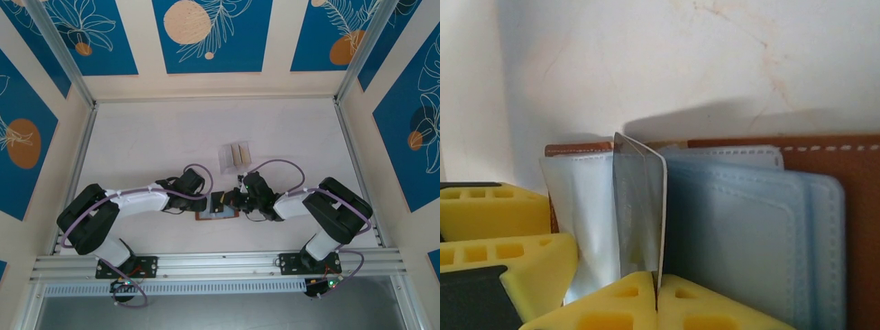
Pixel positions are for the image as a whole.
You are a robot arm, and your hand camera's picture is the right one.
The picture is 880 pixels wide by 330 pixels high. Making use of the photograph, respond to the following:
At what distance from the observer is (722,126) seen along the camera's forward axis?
0.090 m

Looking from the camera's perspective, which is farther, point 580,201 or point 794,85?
point 580,201

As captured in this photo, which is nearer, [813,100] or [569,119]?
[813,100]

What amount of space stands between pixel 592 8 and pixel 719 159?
0.084m

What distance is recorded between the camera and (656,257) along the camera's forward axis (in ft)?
0.301

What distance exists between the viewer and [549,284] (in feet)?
0.440

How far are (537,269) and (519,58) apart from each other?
0.129 m

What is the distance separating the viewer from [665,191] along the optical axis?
3.47 inches

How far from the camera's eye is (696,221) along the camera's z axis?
9.0 centimetres

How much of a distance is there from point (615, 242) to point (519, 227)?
6.8 centimetres

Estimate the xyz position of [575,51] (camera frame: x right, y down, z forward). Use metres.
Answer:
(-0.035, -0.047, 0.146)

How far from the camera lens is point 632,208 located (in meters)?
0.113

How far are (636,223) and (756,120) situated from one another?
0.162 feet

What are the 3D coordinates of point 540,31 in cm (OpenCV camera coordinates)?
(-5.9, -6.6, 17.2)

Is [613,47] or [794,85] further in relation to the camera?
[613,47]

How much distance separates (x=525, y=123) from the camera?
0.684 feet

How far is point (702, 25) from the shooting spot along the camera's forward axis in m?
0.090
